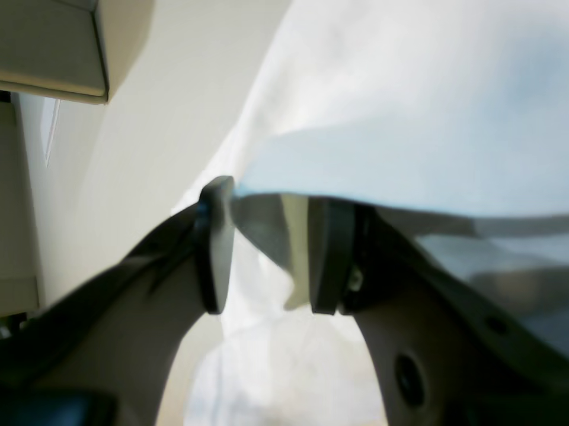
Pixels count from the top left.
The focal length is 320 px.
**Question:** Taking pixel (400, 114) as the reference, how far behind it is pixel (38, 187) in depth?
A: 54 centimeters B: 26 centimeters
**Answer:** A: 54 centimeters

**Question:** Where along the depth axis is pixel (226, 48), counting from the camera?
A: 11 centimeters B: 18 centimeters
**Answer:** B: 18 centimeters

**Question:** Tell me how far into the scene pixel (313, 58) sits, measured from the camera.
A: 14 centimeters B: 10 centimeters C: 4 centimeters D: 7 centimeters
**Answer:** A: 14 centimeters

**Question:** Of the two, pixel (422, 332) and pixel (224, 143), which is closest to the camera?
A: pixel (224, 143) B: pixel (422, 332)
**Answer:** B: pixel (422, 332)

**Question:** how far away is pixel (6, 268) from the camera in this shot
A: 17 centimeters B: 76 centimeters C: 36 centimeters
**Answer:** B: 76 centimeters

